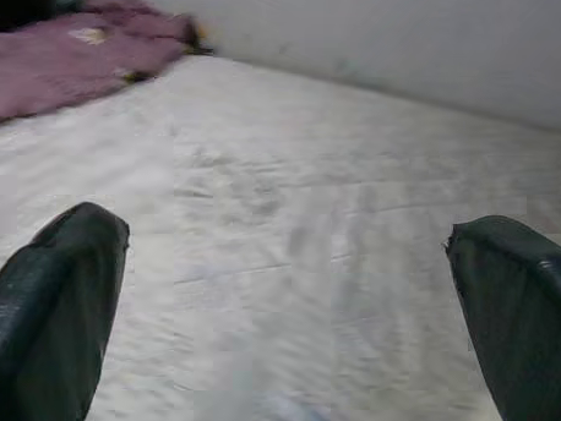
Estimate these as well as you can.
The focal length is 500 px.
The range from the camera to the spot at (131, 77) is 1.100 m.
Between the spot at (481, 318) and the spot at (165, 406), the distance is 0.322 m.
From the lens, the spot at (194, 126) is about 0.920 m away.
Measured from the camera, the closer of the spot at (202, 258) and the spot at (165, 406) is the spot at (165, 406).
